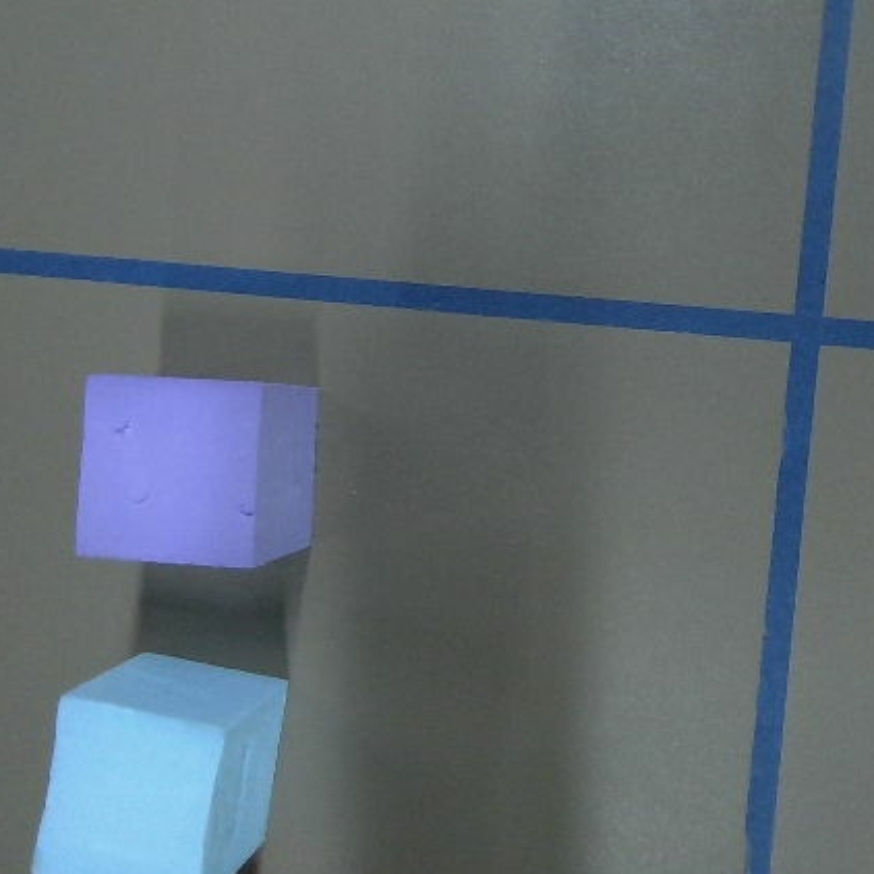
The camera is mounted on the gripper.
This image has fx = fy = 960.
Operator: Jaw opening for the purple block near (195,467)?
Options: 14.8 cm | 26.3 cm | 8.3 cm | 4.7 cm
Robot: 8.3 cm
